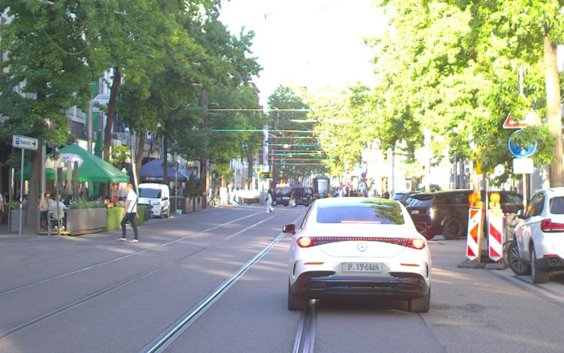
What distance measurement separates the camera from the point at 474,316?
20.7 m

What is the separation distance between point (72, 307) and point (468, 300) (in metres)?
5.89

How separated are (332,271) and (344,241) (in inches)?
15.8

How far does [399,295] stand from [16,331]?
4750 mm

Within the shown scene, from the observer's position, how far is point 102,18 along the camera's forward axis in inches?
2060

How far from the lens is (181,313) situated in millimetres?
20149

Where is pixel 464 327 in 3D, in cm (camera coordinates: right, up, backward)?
(209, -172, -1865)

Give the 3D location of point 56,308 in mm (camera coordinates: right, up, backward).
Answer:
(-2896, -1678, -21091)

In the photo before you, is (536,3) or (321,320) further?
(536,3)

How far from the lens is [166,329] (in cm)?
1795

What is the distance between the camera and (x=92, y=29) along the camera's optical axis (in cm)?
5588

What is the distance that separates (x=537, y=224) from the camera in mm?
30906

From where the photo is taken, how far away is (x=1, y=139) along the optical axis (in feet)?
224

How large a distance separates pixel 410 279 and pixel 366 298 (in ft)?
2.12

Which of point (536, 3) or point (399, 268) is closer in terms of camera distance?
point (399, 268)

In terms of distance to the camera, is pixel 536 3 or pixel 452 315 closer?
pixel 452 315

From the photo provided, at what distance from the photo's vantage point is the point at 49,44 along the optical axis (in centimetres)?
5528

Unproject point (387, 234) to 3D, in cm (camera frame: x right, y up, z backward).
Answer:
(129, -70, -1988)

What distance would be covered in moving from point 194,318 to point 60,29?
37.6m

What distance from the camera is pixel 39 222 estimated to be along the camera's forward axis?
182 ft

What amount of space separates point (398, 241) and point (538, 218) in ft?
39.9
